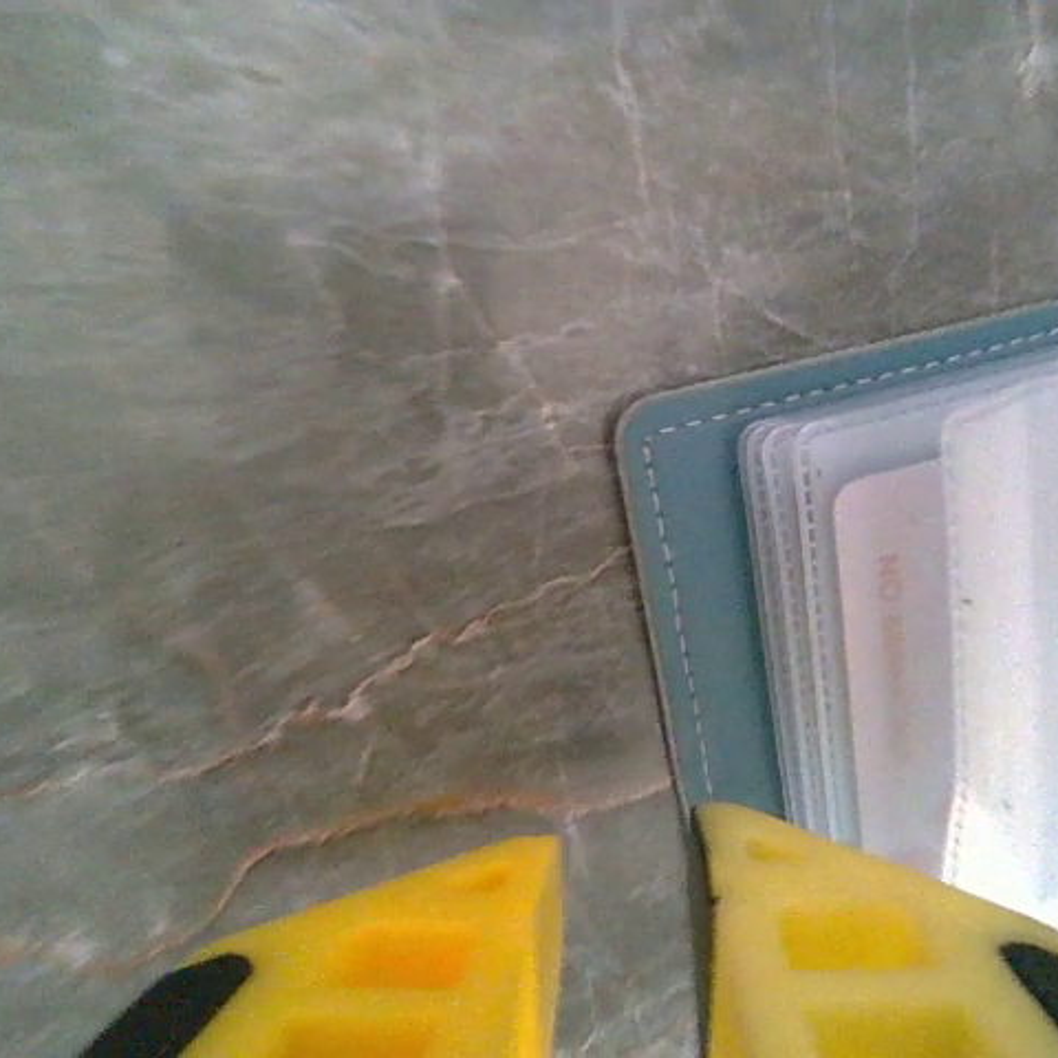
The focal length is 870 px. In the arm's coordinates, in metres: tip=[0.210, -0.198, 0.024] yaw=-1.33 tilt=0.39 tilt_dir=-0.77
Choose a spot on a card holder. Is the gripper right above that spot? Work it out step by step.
Card holder: at (691, 574)
Spot straight below the gripper: (585, 782)
Gap right in the picture ~ 0.014 m
Gap up in the picture ~ 0.025 m
Picture right, in the arm's axes = (cos(yaw), sin(yaw)) = (cos(-1.33), sin(-1.33)) = (0.238, -0.971)
Picture up, in the arm's axes = (-sin(yaw), cos(yaw)) = (0.971, 0.238)
Move = gap right * picture right + gap up * picture up = 0.014 * (0.238, -0.971) + 0.025 * (0.971, 0.238) = (0.028, -0.008) m
Goal = tip + move = (0.210, -0.198) + (0.028, -0.008) = (0.238, -0.206) m
Distance to move = sqrt(0.028**2 + (-0.008)**2) = 0.029 m
Lined up (within 0.02 m)? 0.029 >= 0.02, so no
